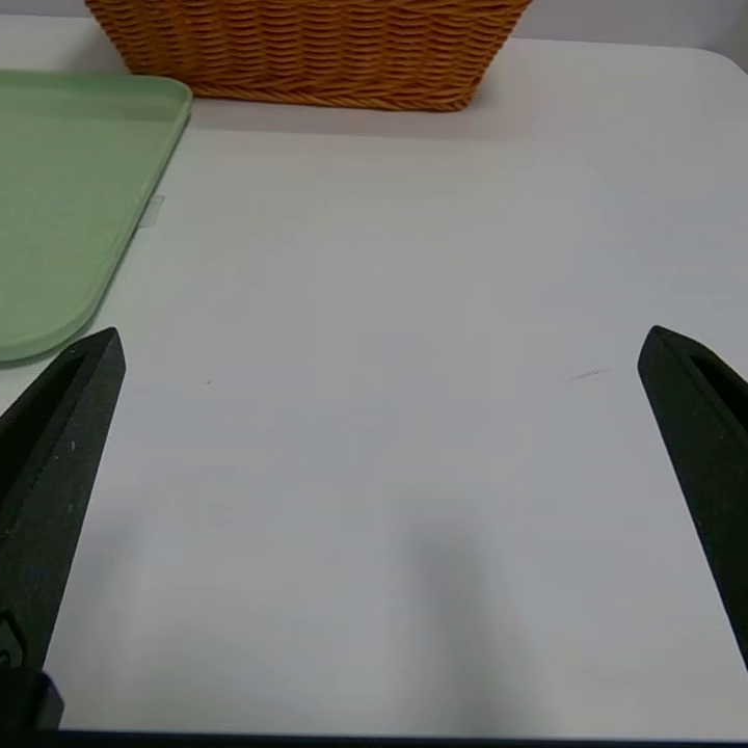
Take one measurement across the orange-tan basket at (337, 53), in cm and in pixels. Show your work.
Real span ~ 23.5 cm
Edges: (122, 55), (493, 55)
Span in pixels = 493 - 122 = 371 px
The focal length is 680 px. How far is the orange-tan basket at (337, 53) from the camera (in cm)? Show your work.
Depth = focal length * real span / span in pixels = 680 * 23.5 / 371 = 43.1 cm
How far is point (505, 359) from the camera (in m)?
0.266
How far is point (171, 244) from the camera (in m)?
0.318
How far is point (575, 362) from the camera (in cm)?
26.7
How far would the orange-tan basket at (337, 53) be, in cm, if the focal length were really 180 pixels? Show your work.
Depth = focal length * real span / span in pixels = 180 * 23.5 / 371 = 11.4 cm
